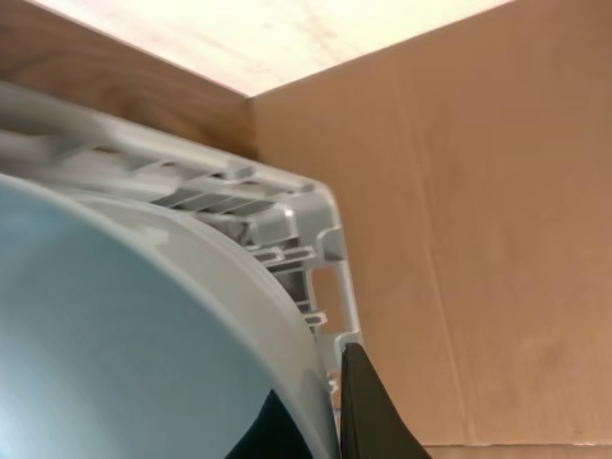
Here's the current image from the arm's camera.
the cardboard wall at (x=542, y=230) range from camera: 36 centimeters
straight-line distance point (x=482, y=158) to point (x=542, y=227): 8 centimeters
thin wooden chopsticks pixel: can't see any thin wooden chopsticks
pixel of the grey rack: (x=260, y=203)
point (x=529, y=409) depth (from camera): 37 centimeters
